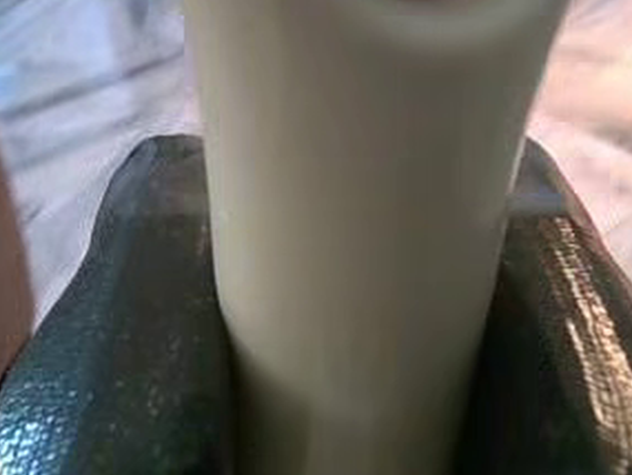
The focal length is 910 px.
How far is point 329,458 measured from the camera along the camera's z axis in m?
0.072

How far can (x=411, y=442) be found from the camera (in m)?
0.071

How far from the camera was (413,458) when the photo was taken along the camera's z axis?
0.239ft

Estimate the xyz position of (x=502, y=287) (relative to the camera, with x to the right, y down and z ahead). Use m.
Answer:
(0.014, 0.004, 0.070)

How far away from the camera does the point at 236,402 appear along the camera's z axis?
0.069 metres

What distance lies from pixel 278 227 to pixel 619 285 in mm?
29

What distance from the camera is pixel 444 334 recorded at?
65 millimetres

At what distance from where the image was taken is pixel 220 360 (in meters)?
0.064

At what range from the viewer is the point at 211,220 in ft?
0.214

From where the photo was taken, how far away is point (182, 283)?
67mm

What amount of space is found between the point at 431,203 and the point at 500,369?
15mm

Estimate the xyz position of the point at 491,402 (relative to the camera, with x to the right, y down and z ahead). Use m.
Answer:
(0.012, 0.012, 0.067)

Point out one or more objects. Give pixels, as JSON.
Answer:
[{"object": "broom handle", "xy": [400, 14]}]
